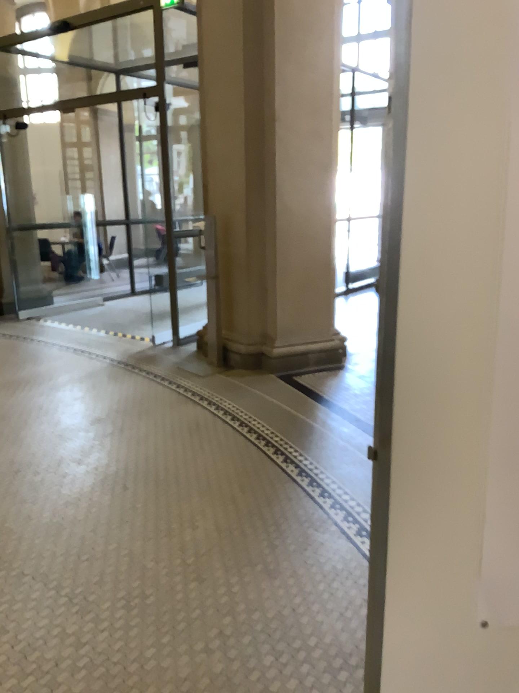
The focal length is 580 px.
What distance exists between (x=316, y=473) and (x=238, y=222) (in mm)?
2520

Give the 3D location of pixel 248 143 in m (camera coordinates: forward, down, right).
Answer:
(4.75, -1.64, -0.10)

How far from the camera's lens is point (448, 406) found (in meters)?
1.07

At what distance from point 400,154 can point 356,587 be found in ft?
6.10

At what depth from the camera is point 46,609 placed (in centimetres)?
221

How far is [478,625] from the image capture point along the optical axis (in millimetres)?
1207

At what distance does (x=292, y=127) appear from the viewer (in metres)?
4.87

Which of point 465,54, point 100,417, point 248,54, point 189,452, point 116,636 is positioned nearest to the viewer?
point 465,54

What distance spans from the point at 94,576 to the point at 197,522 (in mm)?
550

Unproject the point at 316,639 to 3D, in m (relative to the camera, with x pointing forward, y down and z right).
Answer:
(2.04, 1.03, 0.19)

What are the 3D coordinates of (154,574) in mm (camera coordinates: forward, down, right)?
(2400, 944, -439)

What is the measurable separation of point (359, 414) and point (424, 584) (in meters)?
2.95

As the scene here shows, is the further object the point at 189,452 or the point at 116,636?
the point at 189,452

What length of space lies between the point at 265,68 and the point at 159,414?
9.21ft

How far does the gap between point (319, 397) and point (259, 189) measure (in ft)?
5.88

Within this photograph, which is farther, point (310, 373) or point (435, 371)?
point (310, 373)

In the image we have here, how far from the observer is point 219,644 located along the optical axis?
2.02 meters

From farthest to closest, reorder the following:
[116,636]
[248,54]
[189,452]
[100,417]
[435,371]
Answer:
[248,54]
[100,417]
[189,452]
[116,636]
[435,371]

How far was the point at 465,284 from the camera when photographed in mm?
1018

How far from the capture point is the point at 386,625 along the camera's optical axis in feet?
3.80

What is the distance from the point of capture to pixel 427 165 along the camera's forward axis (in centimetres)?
95

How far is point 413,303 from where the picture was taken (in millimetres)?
1006

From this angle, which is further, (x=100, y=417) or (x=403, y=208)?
(x=100, y=417)
